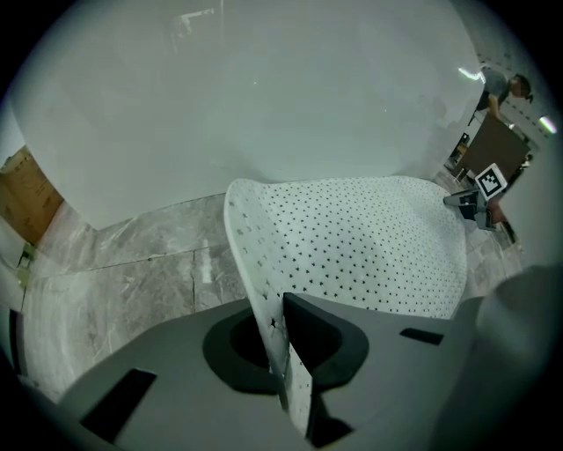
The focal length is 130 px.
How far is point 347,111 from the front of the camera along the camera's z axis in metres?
0.20
